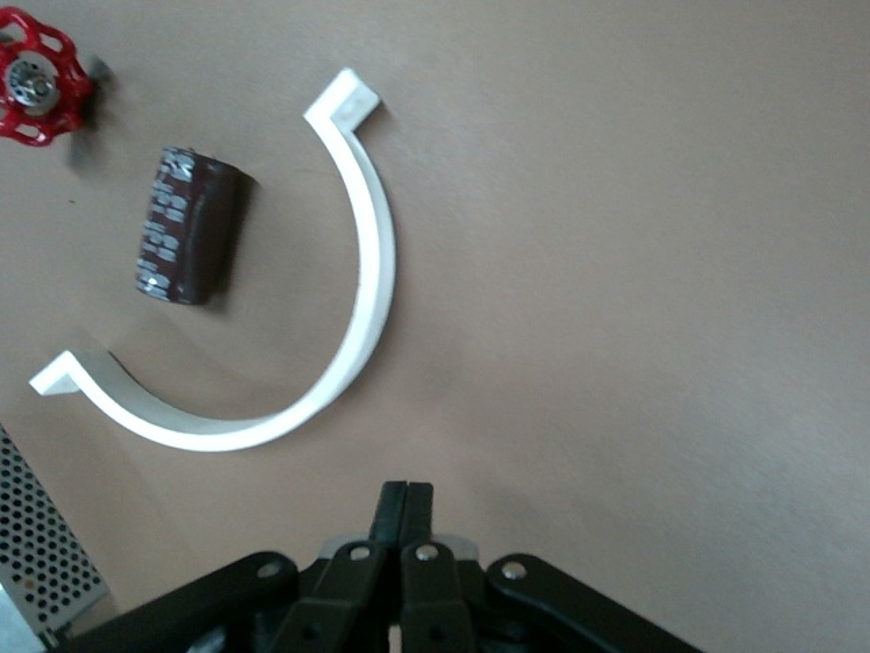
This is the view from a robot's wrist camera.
Input: To spot the brown electrolytic capacitor near the end of an edge-to-edge sweep of the photo, should the sweep begin at the right or left edge?
Output: Right.
Input: If the brown electrolytic capacitor tows the white C-shaped clamp behind it, which way is the pair heading in the image, left or right?
Output: Left.
